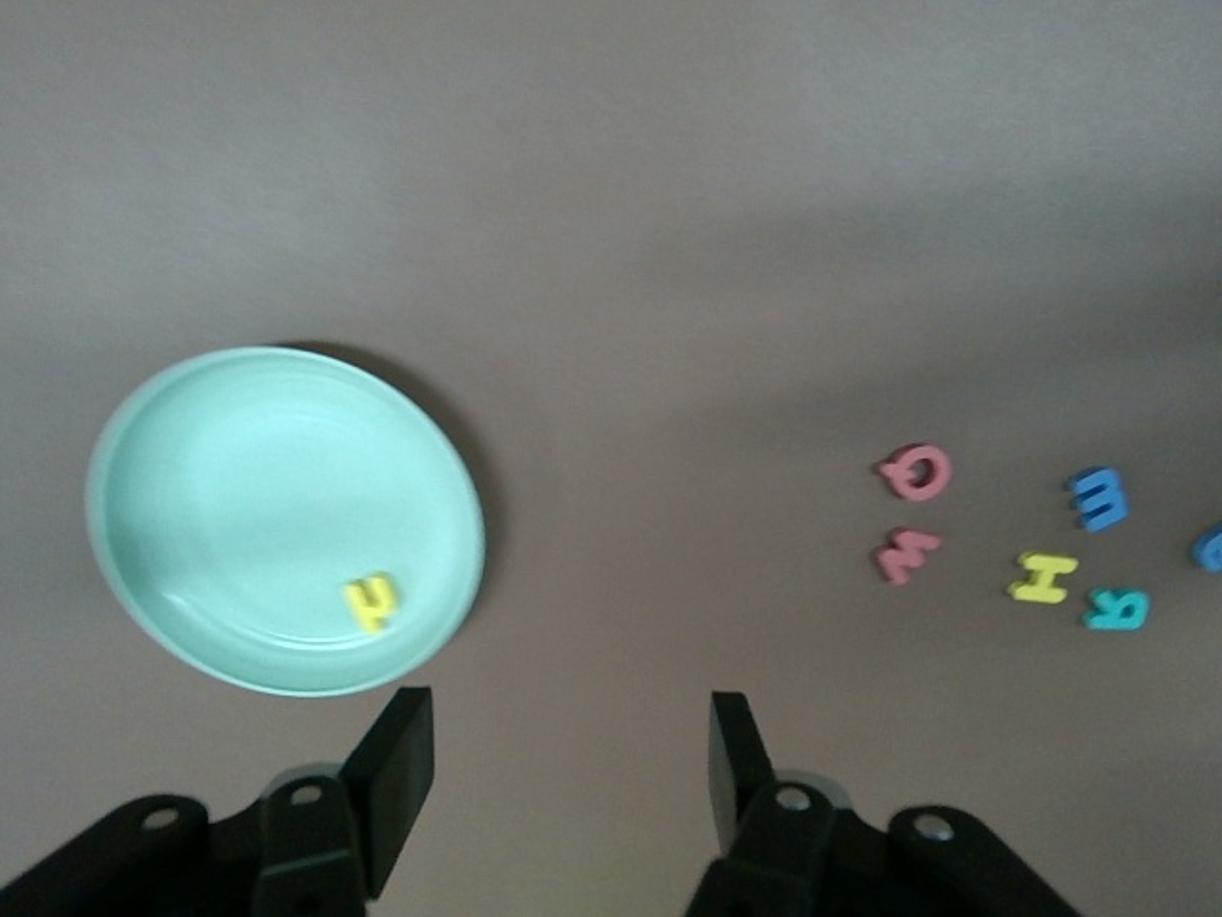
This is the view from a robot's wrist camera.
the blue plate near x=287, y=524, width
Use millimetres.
199 mm

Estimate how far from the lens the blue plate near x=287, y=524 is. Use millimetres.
409 mm

